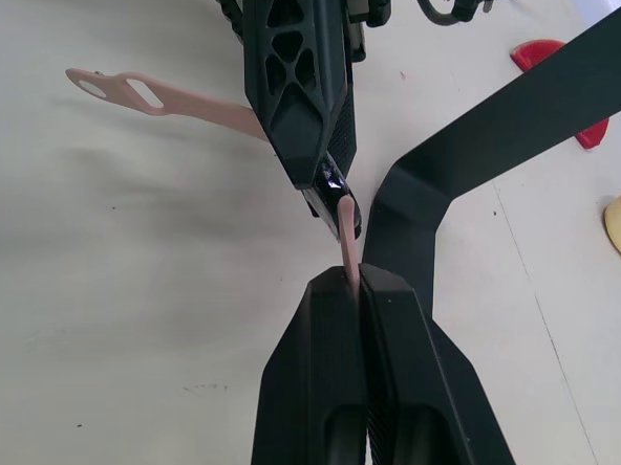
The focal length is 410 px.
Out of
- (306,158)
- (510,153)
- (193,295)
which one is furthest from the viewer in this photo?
(510,153)

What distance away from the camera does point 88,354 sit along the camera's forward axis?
0.144 meters

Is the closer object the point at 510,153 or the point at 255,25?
the point at 255,25

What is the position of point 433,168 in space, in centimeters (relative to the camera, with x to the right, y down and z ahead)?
(7.3, -3.8, 24.3)

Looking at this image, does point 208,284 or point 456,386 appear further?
point 208,284

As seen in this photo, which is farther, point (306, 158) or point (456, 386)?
point (306, 158)

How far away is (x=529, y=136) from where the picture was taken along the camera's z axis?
0.205m

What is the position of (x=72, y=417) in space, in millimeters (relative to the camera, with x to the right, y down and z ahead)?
(-80, 62, 135)

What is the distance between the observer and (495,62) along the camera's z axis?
42.8 centimetres

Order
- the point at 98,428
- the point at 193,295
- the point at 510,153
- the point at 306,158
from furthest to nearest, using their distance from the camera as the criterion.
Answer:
the point at 510,153, the point at 193,295, the point at 98,428, the point at 306,158

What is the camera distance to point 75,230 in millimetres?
158

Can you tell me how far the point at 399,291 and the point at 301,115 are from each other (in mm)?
51

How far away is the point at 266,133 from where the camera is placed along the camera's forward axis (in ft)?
0.338

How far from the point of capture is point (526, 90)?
184 millimetres

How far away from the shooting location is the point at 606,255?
1.291 feet

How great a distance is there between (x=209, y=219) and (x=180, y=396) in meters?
0.076

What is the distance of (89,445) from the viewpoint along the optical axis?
0.135 meters

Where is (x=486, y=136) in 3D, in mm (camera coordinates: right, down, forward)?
(91, -49, 213)

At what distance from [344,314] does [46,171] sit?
147mm

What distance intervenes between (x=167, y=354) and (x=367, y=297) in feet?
0.361

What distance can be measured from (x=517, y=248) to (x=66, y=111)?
305 millimetres

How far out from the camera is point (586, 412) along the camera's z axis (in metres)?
0.283

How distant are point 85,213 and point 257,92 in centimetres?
10.0
